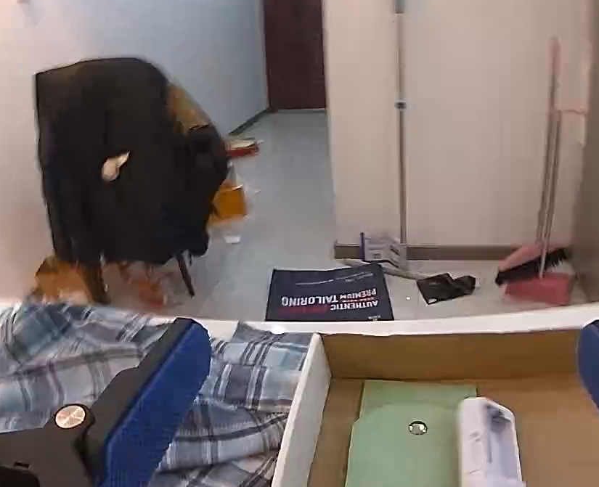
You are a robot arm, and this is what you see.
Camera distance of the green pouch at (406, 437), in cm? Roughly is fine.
22 centimeters
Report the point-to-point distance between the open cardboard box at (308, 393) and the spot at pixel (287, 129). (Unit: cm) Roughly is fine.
363 centimeters
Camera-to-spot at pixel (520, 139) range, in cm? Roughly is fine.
139 centimeters
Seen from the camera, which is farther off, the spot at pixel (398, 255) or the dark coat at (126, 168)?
the spot at pixel (398, 255)
